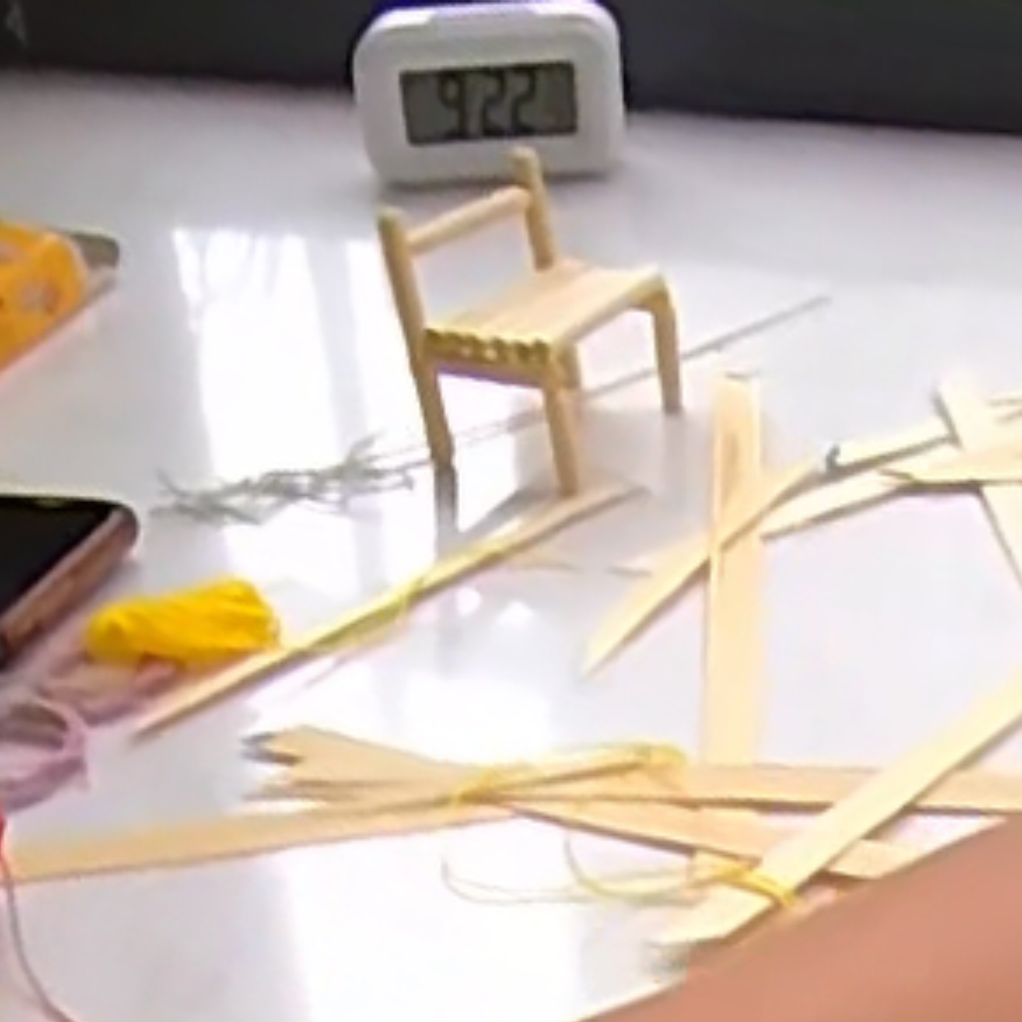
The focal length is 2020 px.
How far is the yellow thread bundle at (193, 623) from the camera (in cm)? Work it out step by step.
Edges: (85, 650), (274, 611)
Physical size ≈ 3.9 cm
Size in pixels = √((274 − 85)² + (650 − 611)²) = 193 px
Depth = focal length × physical size ÷ size in pixels = 2020 × 3.9 ÷ 193 = 40.8 cm
